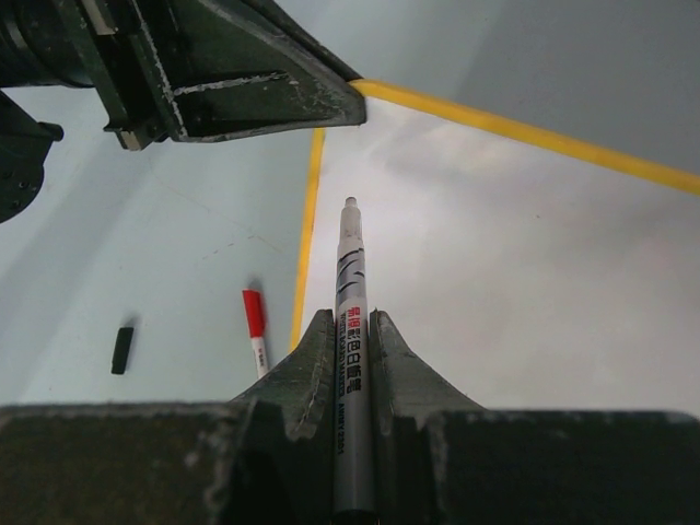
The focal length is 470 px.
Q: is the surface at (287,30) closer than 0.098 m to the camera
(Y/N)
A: N
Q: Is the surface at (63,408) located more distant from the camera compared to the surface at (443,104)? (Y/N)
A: N
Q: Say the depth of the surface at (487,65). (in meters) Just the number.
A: 0.425
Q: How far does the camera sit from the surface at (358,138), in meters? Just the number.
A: 0.218
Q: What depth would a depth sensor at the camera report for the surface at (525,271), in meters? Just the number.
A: 0.235
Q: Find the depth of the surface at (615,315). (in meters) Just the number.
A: 0.233
